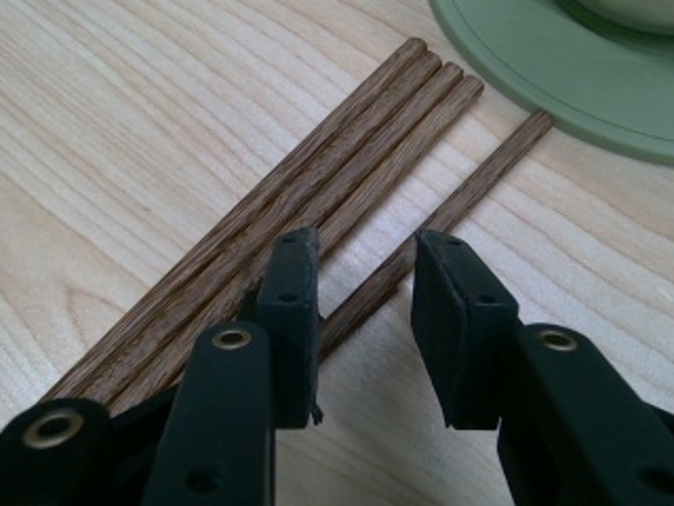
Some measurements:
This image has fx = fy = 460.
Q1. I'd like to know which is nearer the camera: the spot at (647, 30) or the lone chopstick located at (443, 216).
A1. The lone chopstick located at (443, 216)

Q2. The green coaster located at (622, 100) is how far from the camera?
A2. Roughly 0.136 meters

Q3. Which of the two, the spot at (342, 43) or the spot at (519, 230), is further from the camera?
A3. The spot at (342, 43)

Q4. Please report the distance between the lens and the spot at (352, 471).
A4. Roughly 0.096 meters

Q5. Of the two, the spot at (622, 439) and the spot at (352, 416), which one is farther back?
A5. The spot at (352, 416)

